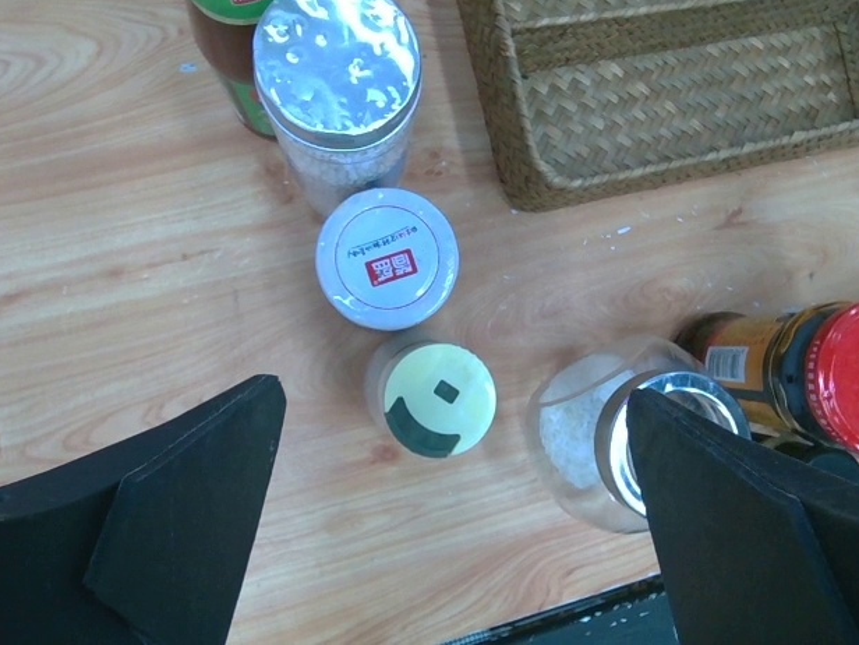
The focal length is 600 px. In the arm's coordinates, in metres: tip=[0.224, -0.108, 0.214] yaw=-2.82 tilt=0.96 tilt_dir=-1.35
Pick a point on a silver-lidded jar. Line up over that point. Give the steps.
Silver-lidded jar: at (338, 62)
Going straight down, the gripper lands at: (419, 381)
Error right in the image ≈ -0.033 m
Error up in the image ≈ 0.107 m
Image right, in the arm's axes = (cos(yaw), sin(yaw)) = (cos(-2.82), sin(-2.82)) = (-0.949, -0.316)
Image up, in the arm's axes = (-sin(yaw), cos(yaw)) = (0.316, -0.949)
Move = error right * image right + error up * image up = -0.033 * (-0.949, -0.316) + 0.107 * (0.316, -0.949) = (0.065, -0.091) m
New position = tip + move = (0.224, -0.108) + (0.065, -0.091) = (0.289, -0.199) m
Distance to move = sqrt(0.065^2 + (-0.091)^2) = 0.112 m
Already lined up (within 0.02 m)? 0.112 >= 0.02, so no
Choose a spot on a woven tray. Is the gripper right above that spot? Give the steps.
Woven tray: at (663, 78)
Going straight down, the gripper lands at: (419, 381)
Error right in the image ≈ 0.159 m
Error up in the image ≈ 0.190 m
Image right, in the arm's axes = (cos(yaw), sin(yaw)) = (cos(-2.82), sin(-2.82)) = (-0.949, -0.316)
Image up, in the arm's axes = (-sin(yaw), cos(yaw)) = (0.316, -0.949)
Move = error right * image right + error up * image up = 0.159 * (-0.949, -0.316) + 0.190 * (0.316, -0.949) = (-0.091, -0.231) m
New position = tip + move = (0.224, -0.108) + (-0.091, -0.231) = (0.133, -0.339) m
Distance to move = sqrt((-0.091)^2 + (-0.231)^2) = 0.248 m
Lined up (within 0.02 m)? 0.248 >= 0.02, so no
